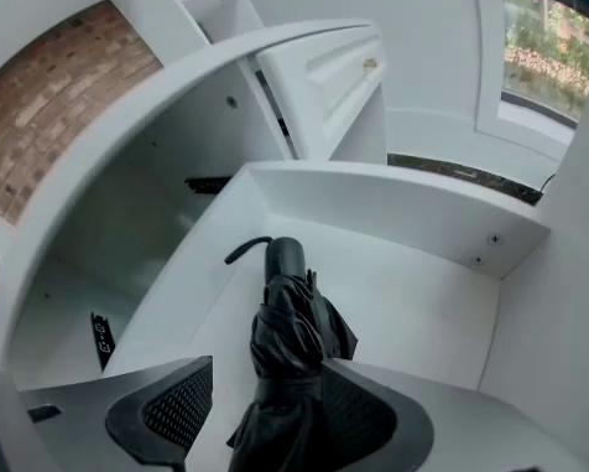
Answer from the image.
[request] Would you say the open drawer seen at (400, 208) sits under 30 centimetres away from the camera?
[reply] yes
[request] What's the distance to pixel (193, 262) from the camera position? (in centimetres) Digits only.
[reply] 19.4
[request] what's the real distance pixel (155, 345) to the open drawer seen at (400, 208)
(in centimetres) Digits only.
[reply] 30.6
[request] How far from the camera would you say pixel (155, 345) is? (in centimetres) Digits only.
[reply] 16.2
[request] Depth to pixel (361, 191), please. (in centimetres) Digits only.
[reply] 17.6
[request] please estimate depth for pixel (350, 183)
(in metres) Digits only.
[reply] 0.177
